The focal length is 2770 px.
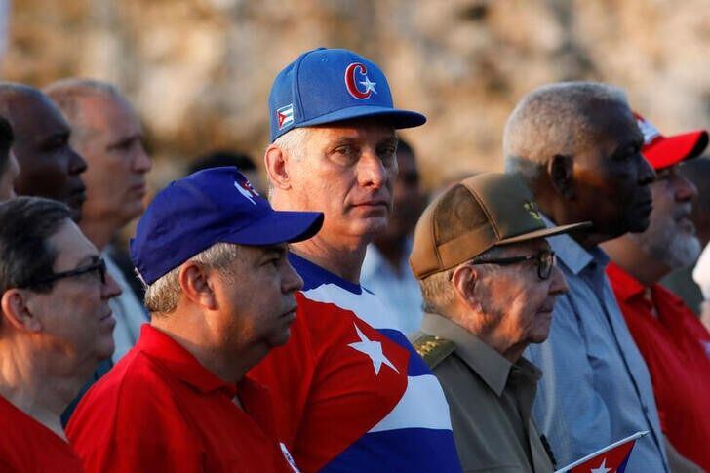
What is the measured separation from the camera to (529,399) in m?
8.07

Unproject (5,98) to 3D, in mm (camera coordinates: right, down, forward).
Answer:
(-1259, -499, 9961)

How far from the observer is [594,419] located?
8531mm

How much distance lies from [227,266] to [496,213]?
2.15m

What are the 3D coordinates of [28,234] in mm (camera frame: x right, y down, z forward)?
(-684, -4, 5801)

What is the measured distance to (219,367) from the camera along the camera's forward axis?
6098 millimetres

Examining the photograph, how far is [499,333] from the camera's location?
8.09 m

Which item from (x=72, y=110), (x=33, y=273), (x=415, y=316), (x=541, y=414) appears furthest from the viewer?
(x=415, y=316)

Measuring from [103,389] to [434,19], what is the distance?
911 inches

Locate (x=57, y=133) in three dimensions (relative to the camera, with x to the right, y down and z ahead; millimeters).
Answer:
(-1083, -376, 10055)

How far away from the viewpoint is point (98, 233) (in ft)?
37.3

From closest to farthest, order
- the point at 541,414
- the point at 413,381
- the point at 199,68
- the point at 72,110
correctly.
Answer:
the point at 413,381
the point at 541,414
the point at 72,110
the point at 199,68

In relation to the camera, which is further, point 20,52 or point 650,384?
point 20,52

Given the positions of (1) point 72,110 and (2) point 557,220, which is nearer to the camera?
(2) point 557,220

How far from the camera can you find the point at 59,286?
228 inches

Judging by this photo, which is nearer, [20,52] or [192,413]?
[192,413]

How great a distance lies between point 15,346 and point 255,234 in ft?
2.24

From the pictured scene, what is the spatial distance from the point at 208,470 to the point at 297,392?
87 centimetres

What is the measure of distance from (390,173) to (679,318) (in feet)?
11.5

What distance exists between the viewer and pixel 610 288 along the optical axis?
9812mm

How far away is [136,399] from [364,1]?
23462 mm

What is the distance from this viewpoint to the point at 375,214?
7.09 meters

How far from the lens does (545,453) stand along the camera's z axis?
7.99m
